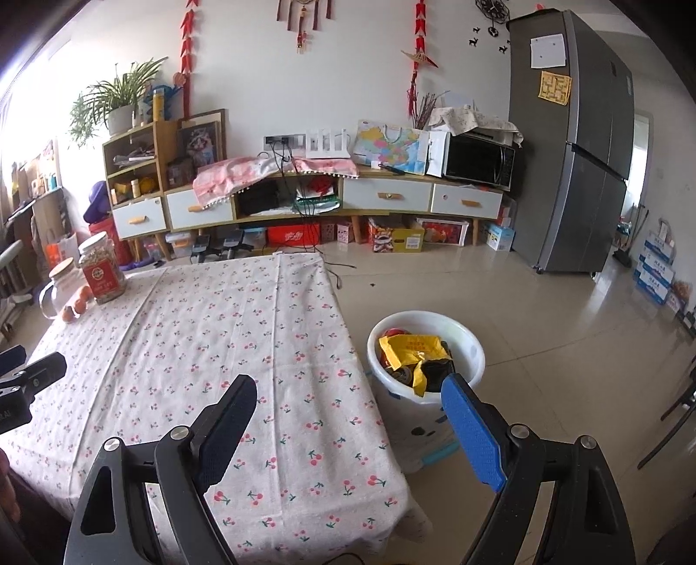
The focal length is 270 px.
The real-world distance between point [263, 452] and point [440, 514] is approximately 43.6 cm.
The front-to-back separation from point [359, 487] back to point [224, 135] is 94.7 cm.
Measured point to point, point [337, 250] and point [336, 255] are 6.4 cm apart.
Looking through the camera, point [337, 250] is about 137.8 cm away.
A straight line from point [359, 487] to point [184, 197] would be 140.2 cm long.
